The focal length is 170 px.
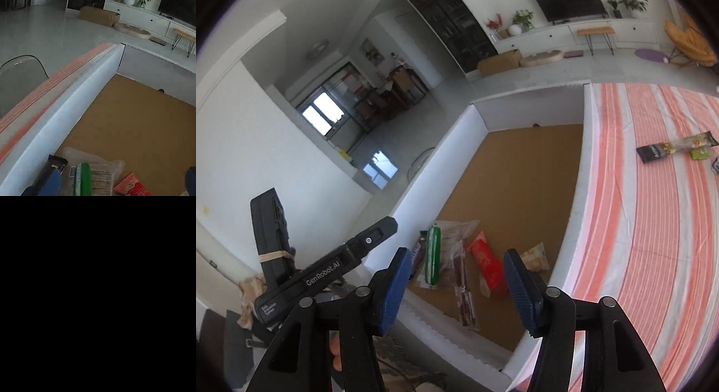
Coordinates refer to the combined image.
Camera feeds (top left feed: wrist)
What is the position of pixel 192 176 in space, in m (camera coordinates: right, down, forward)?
(0.055, 0.046, 0.082)

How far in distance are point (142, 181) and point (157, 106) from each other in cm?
20.7

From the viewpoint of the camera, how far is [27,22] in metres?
2.50

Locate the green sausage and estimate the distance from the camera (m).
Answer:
[83, 189], 0.200 m

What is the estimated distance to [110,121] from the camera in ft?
1.10

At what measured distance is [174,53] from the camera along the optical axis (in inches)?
89.14

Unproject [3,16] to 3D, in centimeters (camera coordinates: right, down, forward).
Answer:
(-195.0, -169.6, 281.1)

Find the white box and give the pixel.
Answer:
[90, 86]

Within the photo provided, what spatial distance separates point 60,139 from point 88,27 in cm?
251.9

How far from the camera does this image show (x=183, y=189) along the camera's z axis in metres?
0.24

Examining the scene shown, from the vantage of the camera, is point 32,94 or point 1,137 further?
point 32,94

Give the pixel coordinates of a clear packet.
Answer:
(103, 181)

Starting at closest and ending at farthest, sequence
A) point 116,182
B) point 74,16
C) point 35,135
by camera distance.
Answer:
point 35,135, point 116,182, point 74,16

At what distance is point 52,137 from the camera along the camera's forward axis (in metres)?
0.24

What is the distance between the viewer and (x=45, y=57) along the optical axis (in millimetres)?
1680

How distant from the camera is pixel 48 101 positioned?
0.36 meters

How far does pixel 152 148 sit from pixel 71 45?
185.7cm

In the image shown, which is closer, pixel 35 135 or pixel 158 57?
pixel 35 135

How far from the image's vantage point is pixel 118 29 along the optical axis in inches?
100.22

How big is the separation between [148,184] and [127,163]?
0.167 feet
